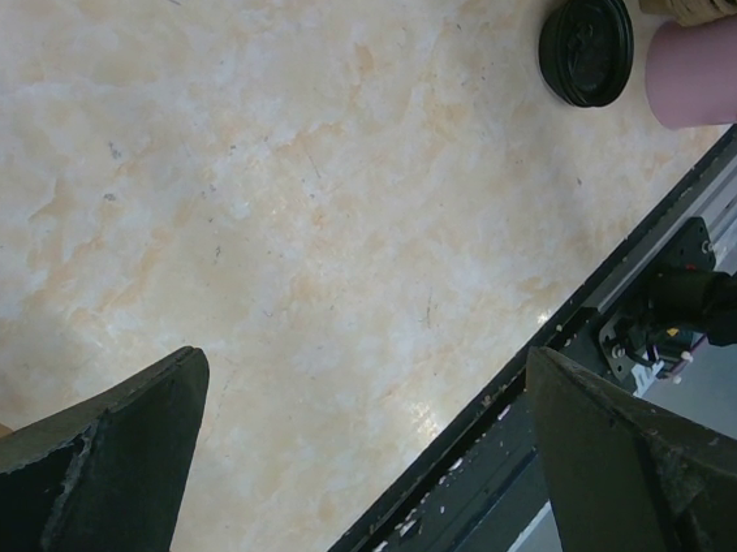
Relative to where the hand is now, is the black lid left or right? Right.
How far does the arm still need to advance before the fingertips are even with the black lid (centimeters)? About 37.3 centimeters.
